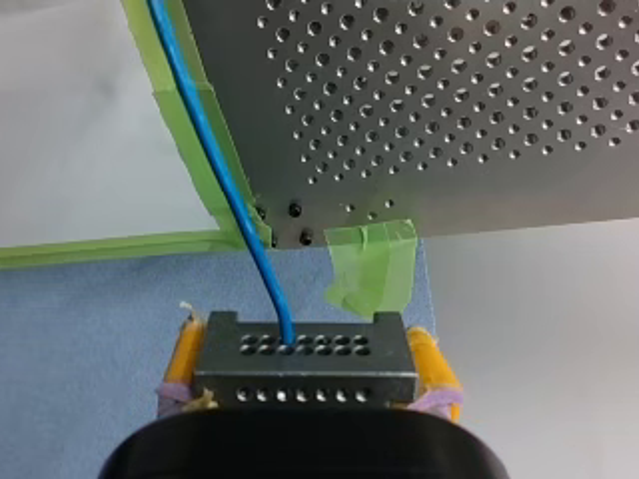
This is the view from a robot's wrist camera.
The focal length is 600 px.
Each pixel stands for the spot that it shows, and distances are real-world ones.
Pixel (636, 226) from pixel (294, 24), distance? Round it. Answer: approx 0.46m
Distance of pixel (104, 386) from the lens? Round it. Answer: About 0.67m.
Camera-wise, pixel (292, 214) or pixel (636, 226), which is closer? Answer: pixel (292, 214)
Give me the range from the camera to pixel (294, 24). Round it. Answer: That's 0.37m.
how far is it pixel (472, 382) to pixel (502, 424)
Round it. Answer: About 0.07m apart.
